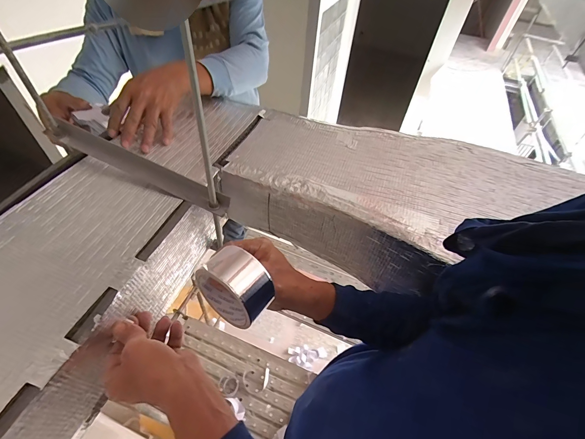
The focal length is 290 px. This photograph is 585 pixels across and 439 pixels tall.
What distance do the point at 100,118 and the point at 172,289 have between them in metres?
0.361

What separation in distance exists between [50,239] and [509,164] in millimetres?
764

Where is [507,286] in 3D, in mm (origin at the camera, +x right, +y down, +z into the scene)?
(164, 51, 224)

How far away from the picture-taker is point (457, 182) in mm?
508

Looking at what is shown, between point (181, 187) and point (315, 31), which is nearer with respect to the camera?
point (181, 187)

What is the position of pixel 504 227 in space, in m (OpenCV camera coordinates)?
(0.179, 0.006, 0.247)

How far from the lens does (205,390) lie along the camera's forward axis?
1.101 feet

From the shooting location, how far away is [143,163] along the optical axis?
0.470 metres

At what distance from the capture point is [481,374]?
214mm

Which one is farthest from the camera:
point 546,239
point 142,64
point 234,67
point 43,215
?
point 142,64

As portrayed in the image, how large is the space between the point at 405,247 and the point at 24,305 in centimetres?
50.0

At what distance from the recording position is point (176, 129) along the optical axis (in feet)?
1.926

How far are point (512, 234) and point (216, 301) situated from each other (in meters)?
0.328

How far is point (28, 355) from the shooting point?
1.048ft

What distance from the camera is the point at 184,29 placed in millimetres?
274

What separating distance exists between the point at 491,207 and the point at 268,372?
1320 millimetres

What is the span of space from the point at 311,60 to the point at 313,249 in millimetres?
2499

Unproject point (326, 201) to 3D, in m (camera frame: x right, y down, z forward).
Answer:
(0.056, -0.029, 0.478)

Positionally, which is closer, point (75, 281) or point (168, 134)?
point (75, 281)

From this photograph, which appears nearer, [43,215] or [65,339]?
[65,339]

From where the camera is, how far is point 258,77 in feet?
2.391

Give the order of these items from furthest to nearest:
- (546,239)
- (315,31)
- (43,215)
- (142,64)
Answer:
(315,31)
(142,64)
(43,215)
(546,239)

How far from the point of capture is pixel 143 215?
1.462 feet
